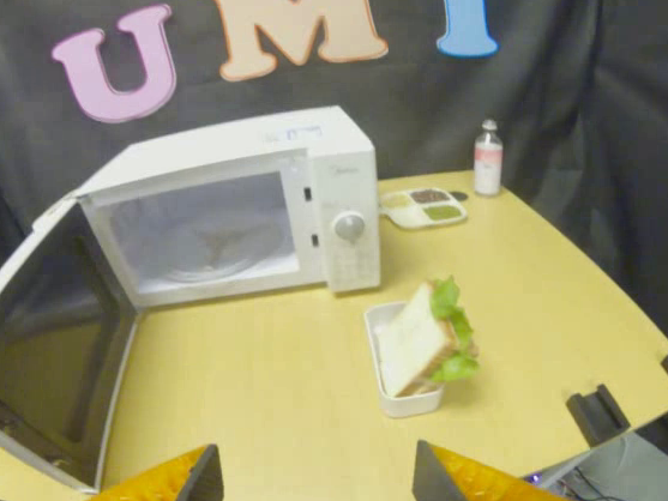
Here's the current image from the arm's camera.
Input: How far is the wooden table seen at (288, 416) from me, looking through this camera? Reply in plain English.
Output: Maybe 40.3 cm.
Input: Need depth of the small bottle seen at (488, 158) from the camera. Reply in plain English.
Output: It's roughly 76.5 cm from the lens.
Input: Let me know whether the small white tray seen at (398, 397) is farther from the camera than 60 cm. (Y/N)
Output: N
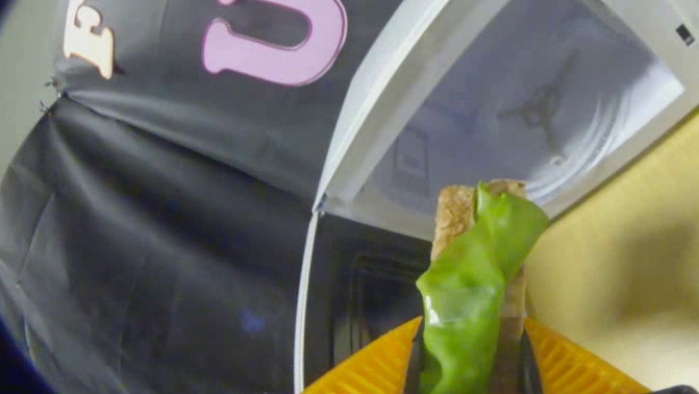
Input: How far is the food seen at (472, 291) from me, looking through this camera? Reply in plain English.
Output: Maybe 10.1 cm.
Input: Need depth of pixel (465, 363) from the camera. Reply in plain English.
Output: It's roughly 9.2 cm from the lens.
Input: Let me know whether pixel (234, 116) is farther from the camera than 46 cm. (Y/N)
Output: Y
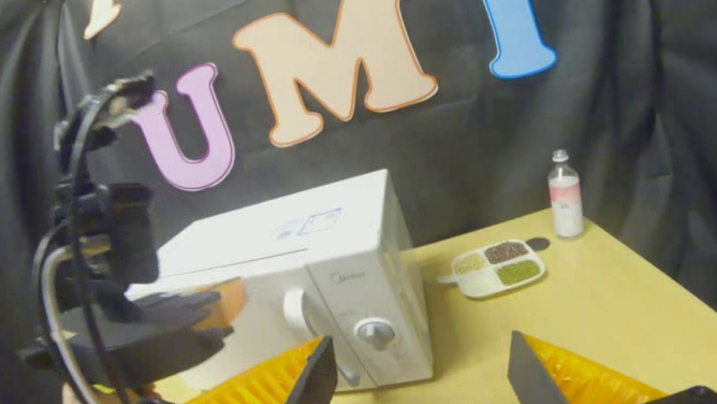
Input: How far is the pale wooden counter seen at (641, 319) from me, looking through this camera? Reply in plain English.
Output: Maybe 32.0 cm.
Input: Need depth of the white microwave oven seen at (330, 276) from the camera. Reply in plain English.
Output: It's roughly 33.7 cm from the lens.
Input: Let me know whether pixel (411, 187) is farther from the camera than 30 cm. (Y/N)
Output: Y
